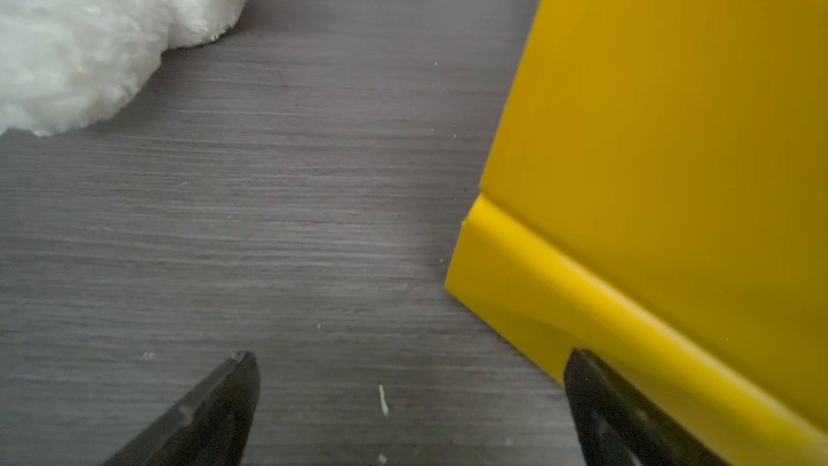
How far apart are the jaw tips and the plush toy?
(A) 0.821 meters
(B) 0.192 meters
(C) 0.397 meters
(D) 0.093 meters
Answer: B
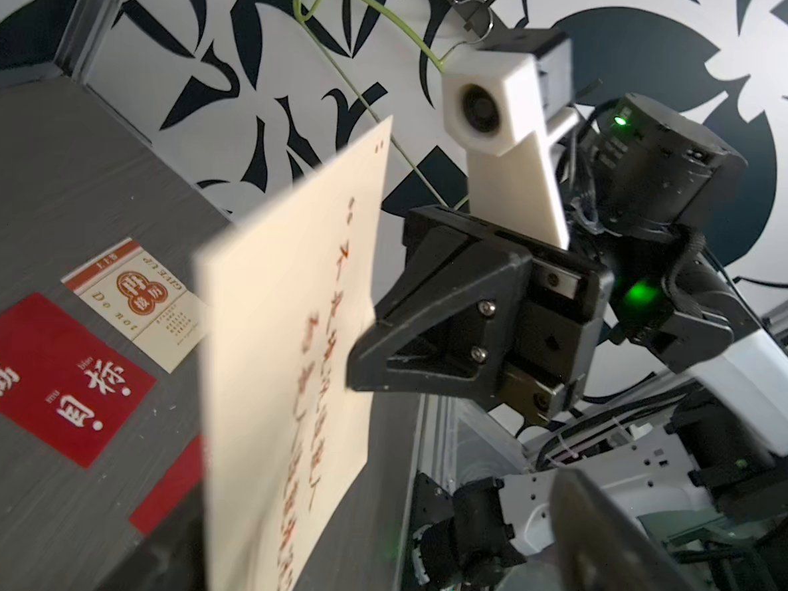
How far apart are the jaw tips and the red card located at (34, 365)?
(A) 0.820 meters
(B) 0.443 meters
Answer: B
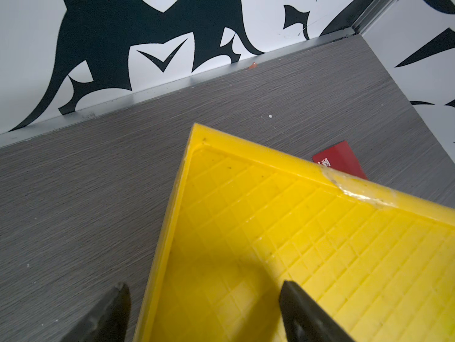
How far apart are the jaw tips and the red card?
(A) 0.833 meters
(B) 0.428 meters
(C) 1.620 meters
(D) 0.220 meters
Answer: B
